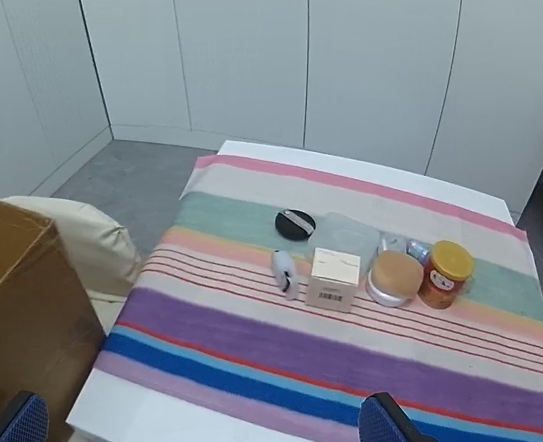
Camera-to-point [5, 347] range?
20.9 cm
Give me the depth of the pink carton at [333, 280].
37.6 cm
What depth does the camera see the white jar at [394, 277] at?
40.7 cm
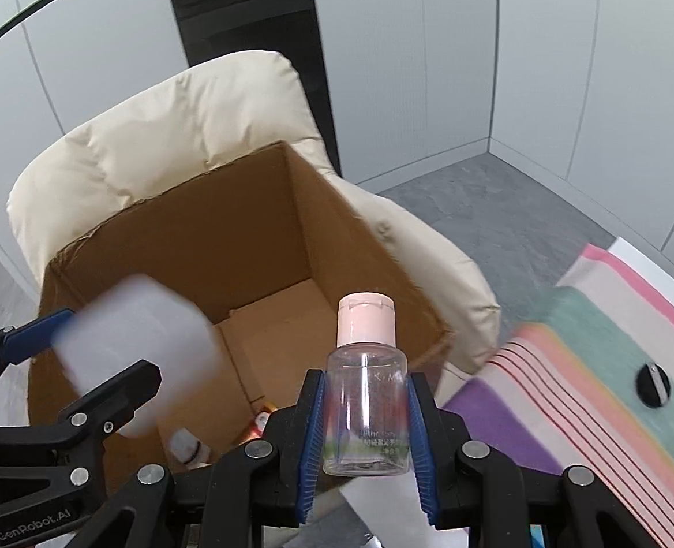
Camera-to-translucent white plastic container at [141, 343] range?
14.0 cm
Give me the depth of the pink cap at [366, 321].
11.6 cm
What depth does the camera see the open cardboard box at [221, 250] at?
40.4 cm
